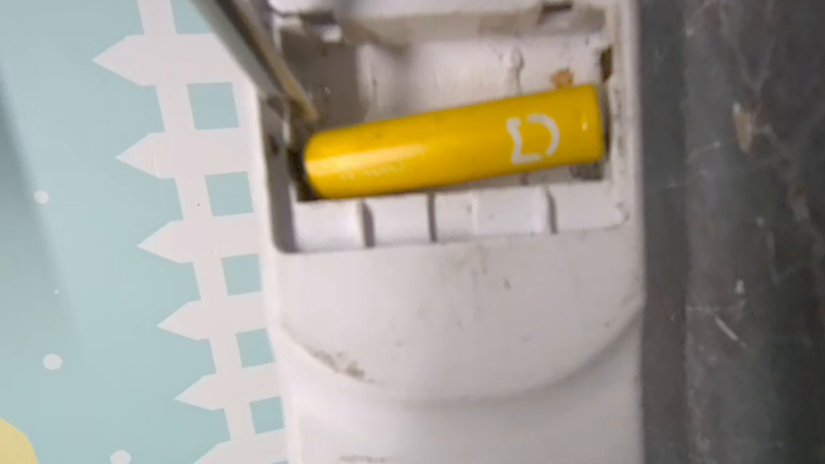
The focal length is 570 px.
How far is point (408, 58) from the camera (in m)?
0.084
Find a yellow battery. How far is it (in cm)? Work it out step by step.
Pixel: (526, 132)
Edges: (305, 171), (603, 121)
Apparent size = √((603 - 305)² + (171 - 121)²) = 302 px
Actual size ≈ 4.1 cm
Depth = focal length · actual size / apparent size = 570 · 4.1 / 302 = 7.7 cm
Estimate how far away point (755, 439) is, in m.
0.096
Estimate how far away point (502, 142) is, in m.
0.077
